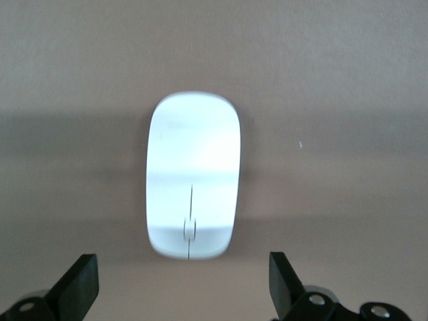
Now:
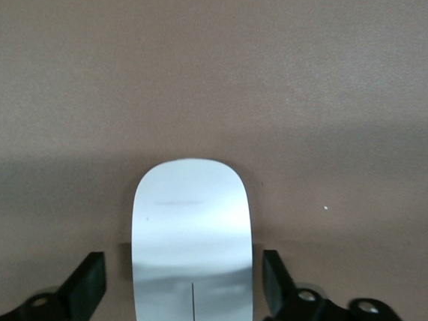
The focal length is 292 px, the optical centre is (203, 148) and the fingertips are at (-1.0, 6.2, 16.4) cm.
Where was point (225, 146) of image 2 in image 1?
[226, 86]
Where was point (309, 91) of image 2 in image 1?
[300, 48]
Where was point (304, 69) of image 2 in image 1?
[298, 29]
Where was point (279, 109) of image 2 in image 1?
[274, 61]
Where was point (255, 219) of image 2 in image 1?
[244, 151]
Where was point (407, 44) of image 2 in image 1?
[385, 16]
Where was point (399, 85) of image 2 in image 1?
[373, 50]
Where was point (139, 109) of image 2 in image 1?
[158, 50]
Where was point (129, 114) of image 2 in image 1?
[149, 54]
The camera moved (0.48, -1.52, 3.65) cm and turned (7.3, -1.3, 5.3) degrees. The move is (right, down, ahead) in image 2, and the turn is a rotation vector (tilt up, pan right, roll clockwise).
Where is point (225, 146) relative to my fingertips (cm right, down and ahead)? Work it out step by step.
Same point in image 1: (226, 86)
Lens distortion: small
Corrected for the turn = (226, 86) rotated by (-7.3, 1.3, -5.3) degrees = (228, 122)
Disparity in y = 122 - 146 = -24 px
Pixels from centre = 122 - 148 = -26 px
Depth = (focal length * move down - pixels from centre * move ahead) / disparity = (292 * (-1.52) - (-26) * 3.65) / (-24) = (-443.84 - (-94.9)) / (-24) = -348.94 / (-24) = 14.5 cm
Right of the camera = (x - centre x) * depth / focal length = (225 - 203) * 14.5 / 292 = 1.1 cm
Down from the camera = (y - centre y) * depth / focal length = (146 - 148) * 14.5 / 292 = -0.1 cm
Offset = (right, down, depth) - fingertips = (1.1, -0.1, 14.5) - (-1.0, 6.2, 16.4) = (2.1, -6.3, -1.9) cm
Is that point where the fingertips would close? no
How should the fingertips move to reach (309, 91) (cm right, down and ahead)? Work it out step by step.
Same point in image 1: (300, 48)
Lens distortion: small
Corrected for the turn = (300, 48) rotated by (-7.3, 1.3, -5.3) degrees = (296, 79)
Disparity in x = 296 - 309 = -13 px
Pixels from centre = 296 - 203 = 93 px
Depth = (focal length * move right - pixels from centre * move ahead) / disparity = (292 * 0.48 - 93 * 3.65) / (-13) = (140.16 - 339.45) / (-13) = -199.29 / (-13) = 15.3 cm
Right of the camera = (x - centre x) * depth / focal length = (309 - 203) * 15.3 / 292 = 5.6 cm
Down from the camera = (y - centre y) * depth / focal length = (91 - 148) * 15.3 / 292 = -3.0 cm
Offset = (right, down, depth) - fingertips = (5.6, -3.0, 15.3) - (-1.0, 6.2, 16.4) = (6.6, -9.2, -1.1) cm
Is that point where the fingertips would close? no
